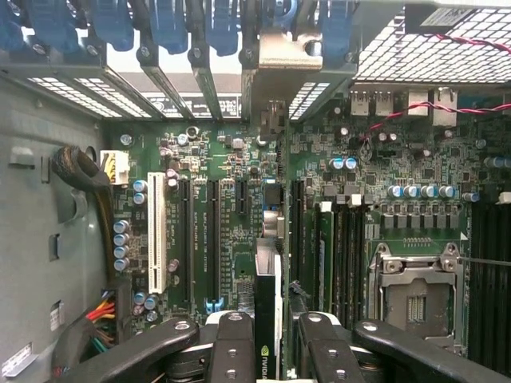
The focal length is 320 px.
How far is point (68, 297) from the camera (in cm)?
18.6
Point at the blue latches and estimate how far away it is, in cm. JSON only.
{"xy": [168, 25], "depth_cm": 10.9}
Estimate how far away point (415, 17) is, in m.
0.10
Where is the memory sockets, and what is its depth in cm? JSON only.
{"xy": [344, 254], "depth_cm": 23.6}
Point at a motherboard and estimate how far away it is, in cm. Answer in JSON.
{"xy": [223, 152], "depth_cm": 23.5}
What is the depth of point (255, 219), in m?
0.24
